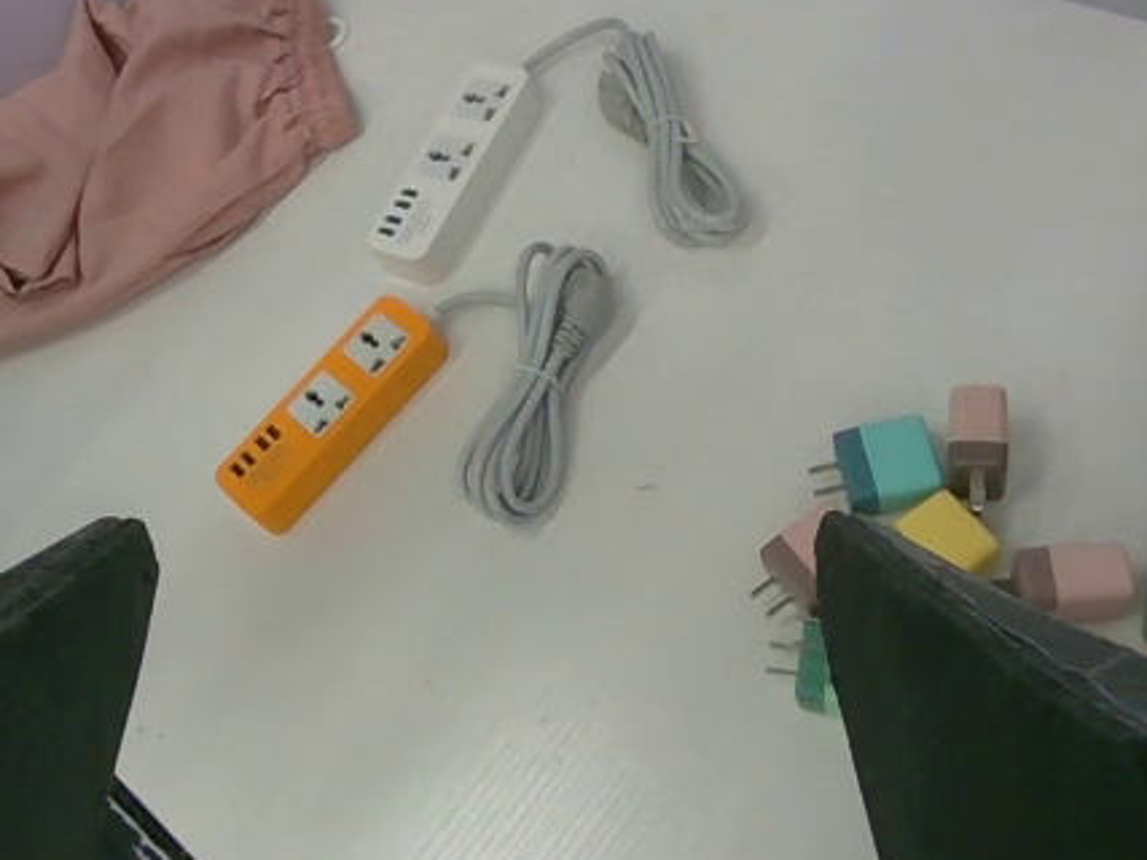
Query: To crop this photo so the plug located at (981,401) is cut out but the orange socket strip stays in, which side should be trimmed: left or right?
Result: right
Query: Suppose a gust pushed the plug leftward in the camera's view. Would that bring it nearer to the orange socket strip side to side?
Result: yes
